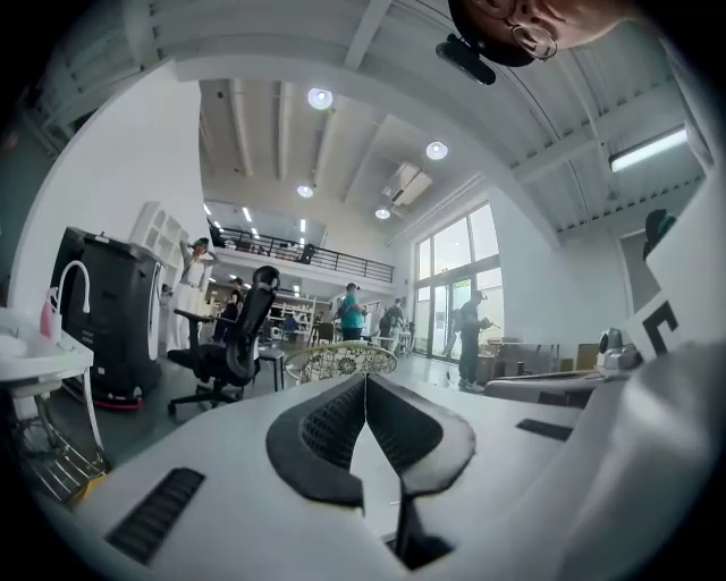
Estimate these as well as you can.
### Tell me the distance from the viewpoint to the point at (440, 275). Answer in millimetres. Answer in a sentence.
Measured from the camera, the point at (440, 275) is 5058 millimetres away.

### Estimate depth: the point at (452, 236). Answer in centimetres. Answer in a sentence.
The distance from the camera to the point at (452, 236) is 484.1 centimetres.

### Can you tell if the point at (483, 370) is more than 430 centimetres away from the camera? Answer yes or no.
No

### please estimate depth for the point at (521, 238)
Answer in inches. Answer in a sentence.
In this image, the depth of the point at (521, 238) is roughly 105.2 inches.

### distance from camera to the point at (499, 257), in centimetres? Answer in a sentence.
From the viewpoint of this photo, the point at (499, 257) is 312.2 centimetres away.

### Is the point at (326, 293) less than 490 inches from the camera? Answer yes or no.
Yes

